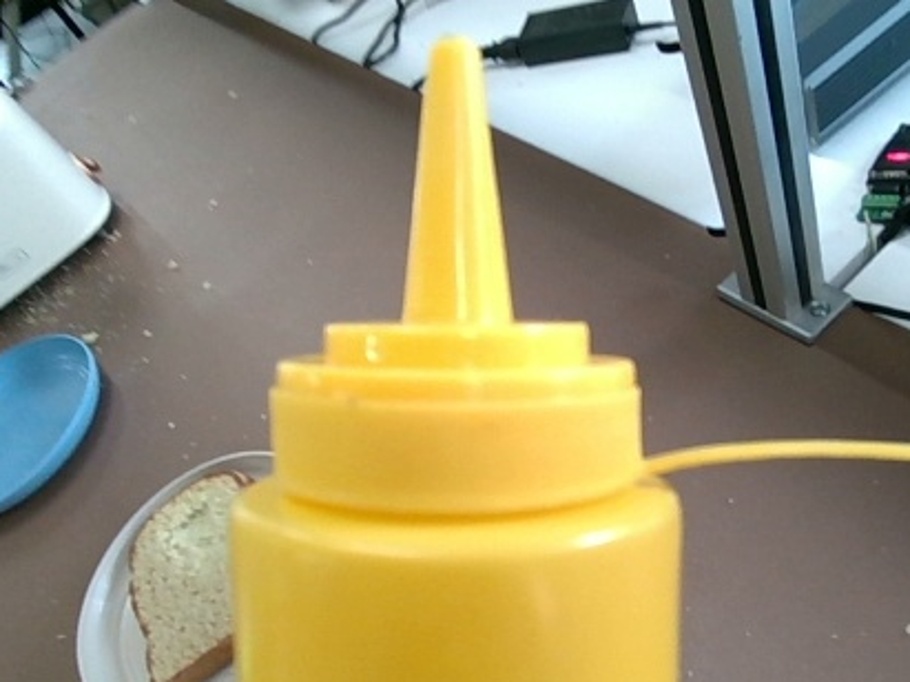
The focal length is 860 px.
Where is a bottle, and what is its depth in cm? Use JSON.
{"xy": [459, 539], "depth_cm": 7.8}
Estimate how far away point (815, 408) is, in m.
0.503
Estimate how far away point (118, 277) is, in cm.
85.1
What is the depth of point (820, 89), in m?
0.586
